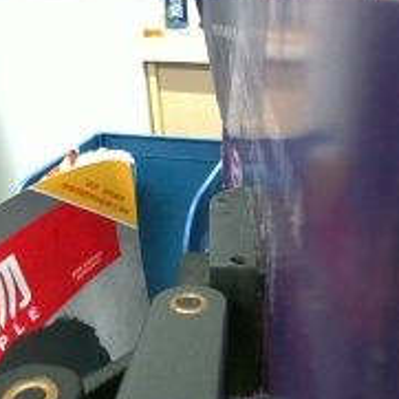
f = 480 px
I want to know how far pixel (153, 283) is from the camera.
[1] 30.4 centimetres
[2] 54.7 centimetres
[1] 30.4 centimetres
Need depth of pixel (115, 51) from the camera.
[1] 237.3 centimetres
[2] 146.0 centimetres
[2] 146.0 centimetres
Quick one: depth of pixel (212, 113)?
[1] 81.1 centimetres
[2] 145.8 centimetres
[2] 145.8 centimetres
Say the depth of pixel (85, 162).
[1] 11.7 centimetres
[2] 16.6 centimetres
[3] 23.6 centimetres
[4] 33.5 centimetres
[3] 23.6 centimetres
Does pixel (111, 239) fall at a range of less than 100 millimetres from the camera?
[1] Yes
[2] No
[2] No
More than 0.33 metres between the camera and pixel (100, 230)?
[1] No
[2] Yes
[1] No
